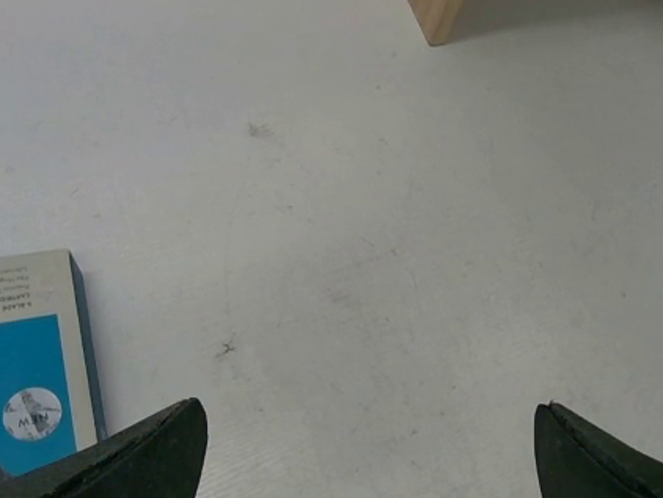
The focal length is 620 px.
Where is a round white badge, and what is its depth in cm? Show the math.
Position in the image: (30, 417)
Endpoints: (13, 396), (50, 432)
Apparent span = √((50 - 13)² + (432 - 396)²) = 52 px
Physical span ≈ 2.8 cm
Depth = focal length × physical span / apparent span = 620 × 2.8 / 52 = 33.4 cm
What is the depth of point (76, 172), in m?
0.41
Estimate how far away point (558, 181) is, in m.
0.51
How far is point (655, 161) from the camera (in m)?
0.54
